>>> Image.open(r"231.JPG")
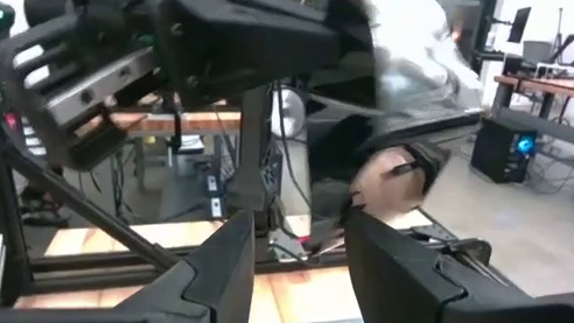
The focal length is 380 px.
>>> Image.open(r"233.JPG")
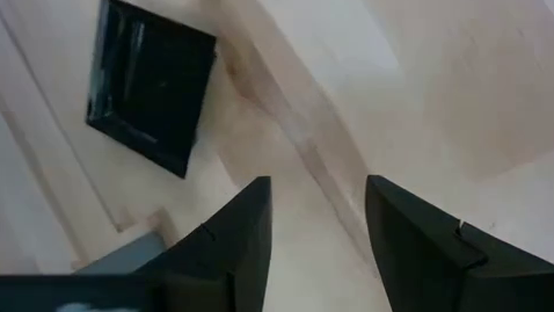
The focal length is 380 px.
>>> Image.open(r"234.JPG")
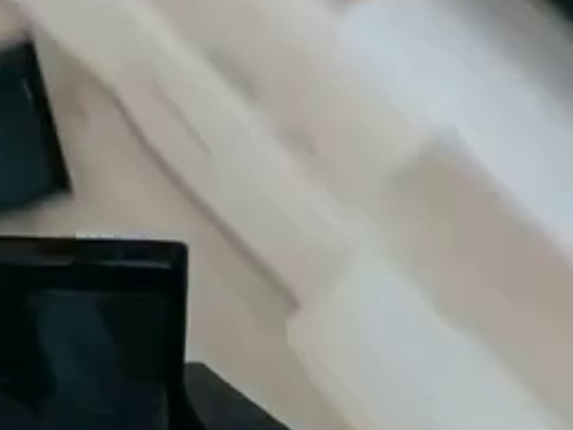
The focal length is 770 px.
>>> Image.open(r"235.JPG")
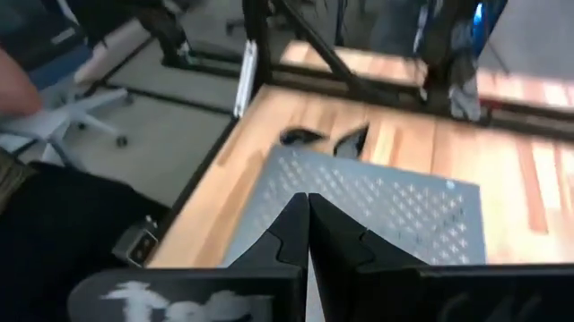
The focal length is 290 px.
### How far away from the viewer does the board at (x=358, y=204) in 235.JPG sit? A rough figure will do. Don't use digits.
thirty centimetres

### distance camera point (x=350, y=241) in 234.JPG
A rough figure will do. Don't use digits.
twenty-seven centimetres

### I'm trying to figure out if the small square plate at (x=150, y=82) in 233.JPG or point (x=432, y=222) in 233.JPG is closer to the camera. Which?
point (x=432, y=222) in 233.JPG

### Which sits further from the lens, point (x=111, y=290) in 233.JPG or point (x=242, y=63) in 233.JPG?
point (x=242, y=63) in 233.JPG

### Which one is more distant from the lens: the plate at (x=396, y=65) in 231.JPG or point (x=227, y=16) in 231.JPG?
point (x=227, y=16) in 231.JPG

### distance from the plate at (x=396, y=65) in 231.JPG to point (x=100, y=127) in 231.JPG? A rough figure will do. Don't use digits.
thirteen centimetres

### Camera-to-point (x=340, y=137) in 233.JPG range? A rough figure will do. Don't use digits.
fifteen centimetres

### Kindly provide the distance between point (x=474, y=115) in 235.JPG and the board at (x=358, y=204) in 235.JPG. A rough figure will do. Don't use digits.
thirty-nine centimetres

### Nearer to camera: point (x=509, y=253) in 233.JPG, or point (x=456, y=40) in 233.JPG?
point (x=509, y=253) in 233.JPG

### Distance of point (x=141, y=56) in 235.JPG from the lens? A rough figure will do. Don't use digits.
two hundred thirty-nine centimetres

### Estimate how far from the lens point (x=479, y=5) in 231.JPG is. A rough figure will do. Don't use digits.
four hundred seventy centimetres

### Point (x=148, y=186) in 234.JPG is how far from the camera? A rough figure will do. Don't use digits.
twenty-seven centimetres

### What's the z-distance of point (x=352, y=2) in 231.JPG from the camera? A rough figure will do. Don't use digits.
fourteen centimetres

